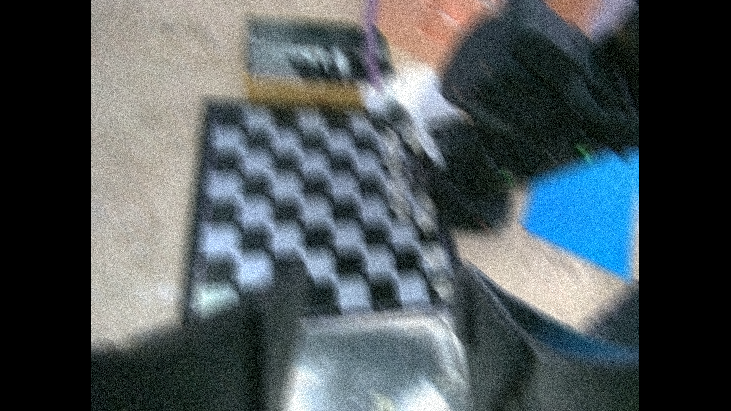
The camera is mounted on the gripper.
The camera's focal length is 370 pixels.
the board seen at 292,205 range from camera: 41.5 cm
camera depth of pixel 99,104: 45.8 cm
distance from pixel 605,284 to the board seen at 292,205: 40.7 cm
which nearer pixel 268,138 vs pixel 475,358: pixel 475,358
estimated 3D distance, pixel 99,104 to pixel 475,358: 51.4 cm
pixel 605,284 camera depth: 44.7 cm
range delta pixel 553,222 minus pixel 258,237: 8.5 cm
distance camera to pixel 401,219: 42.8 cm
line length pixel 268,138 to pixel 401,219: 18.5 cm
